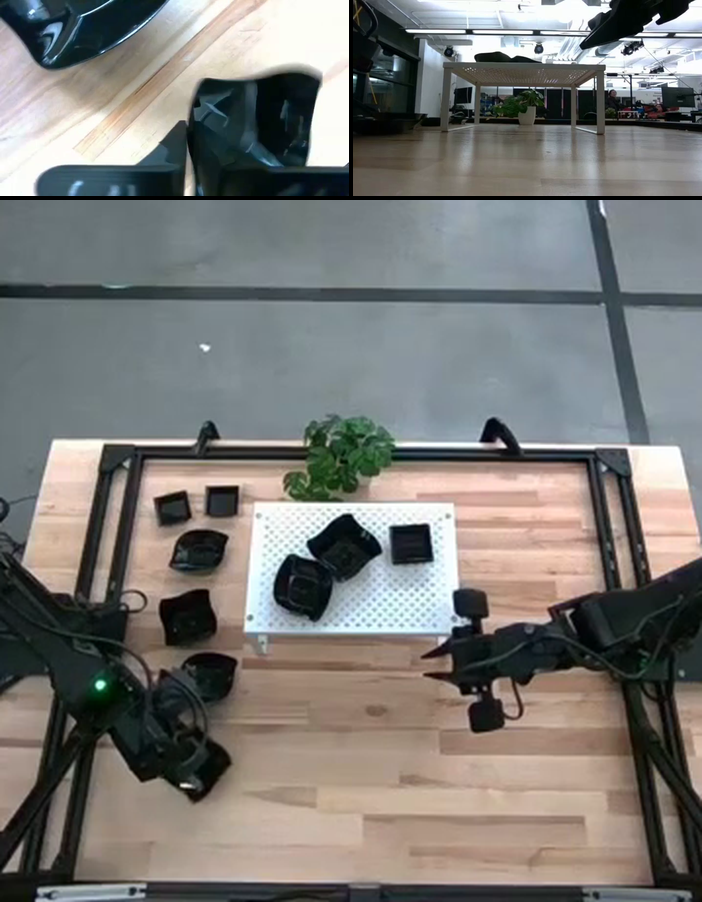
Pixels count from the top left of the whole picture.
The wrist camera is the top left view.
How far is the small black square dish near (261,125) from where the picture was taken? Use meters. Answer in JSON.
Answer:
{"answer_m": 0.12}
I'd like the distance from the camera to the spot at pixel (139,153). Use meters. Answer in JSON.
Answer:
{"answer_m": 0.13}
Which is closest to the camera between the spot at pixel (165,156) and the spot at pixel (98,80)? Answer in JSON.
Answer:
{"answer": "spot at pixel (165,156)"}
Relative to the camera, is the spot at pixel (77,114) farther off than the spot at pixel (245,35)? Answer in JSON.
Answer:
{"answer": false}
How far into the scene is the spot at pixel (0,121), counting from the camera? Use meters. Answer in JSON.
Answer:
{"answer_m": 0.10}
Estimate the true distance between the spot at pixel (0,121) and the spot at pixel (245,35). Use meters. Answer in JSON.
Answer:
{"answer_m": 0.17}
